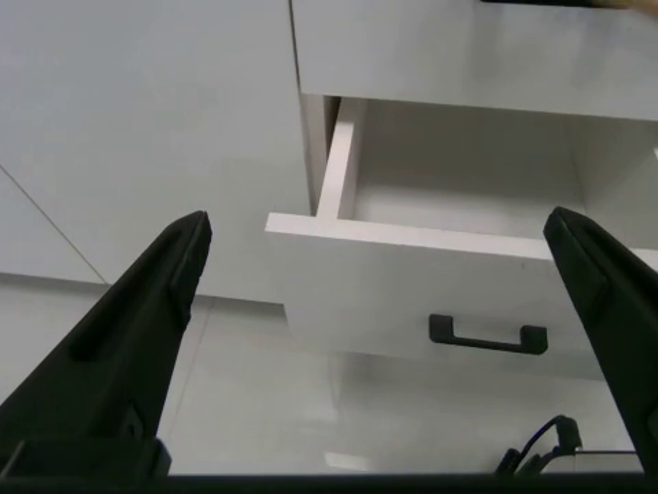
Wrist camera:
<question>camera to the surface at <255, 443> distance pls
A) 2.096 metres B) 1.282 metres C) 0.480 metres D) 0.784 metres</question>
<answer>D</answer>
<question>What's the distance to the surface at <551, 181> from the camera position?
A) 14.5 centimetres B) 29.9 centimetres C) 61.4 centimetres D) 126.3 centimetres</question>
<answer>C</answer>
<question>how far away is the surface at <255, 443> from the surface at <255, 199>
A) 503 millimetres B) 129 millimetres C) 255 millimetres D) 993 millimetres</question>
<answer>A</answer>
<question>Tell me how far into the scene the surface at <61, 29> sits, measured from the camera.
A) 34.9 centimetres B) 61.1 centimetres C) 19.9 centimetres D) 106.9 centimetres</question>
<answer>A</answer>
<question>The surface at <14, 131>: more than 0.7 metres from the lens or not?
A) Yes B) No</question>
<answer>B</answer>
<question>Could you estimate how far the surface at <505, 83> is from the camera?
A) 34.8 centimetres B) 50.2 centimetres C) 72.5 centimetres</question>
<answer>A</answer>
